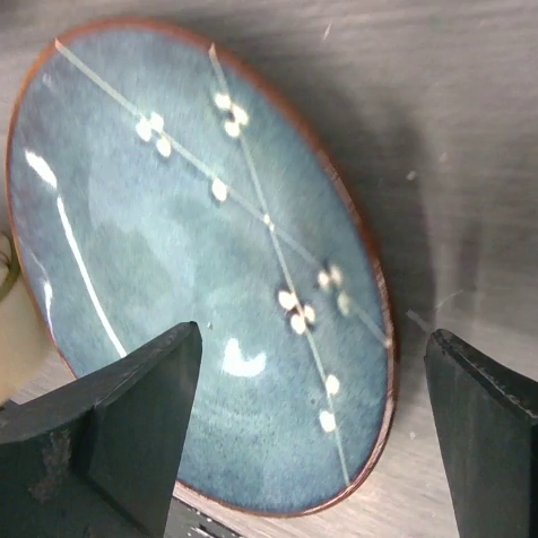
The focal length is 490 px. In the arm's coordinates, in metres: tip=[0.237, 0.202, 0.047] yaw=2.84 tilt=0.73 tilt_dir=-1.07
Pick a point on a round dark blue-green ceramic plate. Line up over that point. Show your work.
Round dark blue-green ceramic plate: pixel (184, 217)
Spot straight below the gripper: (343, 311)
Offset right in the picture ≈ -0.074 m
Offset up in the picture ≈ 0.022 m
Picture right, in the arm's axes = (cos(yaw), sin(yaw)) = (cos(2.84), sin(2.84)) = (-0.955, 0.297)
Picture up, in the arm's axes = (-sin(yaw), cos(yaw)) = (-0.297, -0.955)
Move = offset right * picture right + offset up * picture up = -0.074 * (-0.955, 0.297) + 0.022 * (-0.297, -0.955) = (0.064, -0.043) m
Goal = tip + move = (0.237, 0.202) + (0.064, -0.043) = (0.301, 0.159) m
Length of the move = sqrt(0.064^2 + (-0.043)^2) = 0.077 m
Lined up to begin with (within 0.02 m)? 0.077 >= 0.02, so no
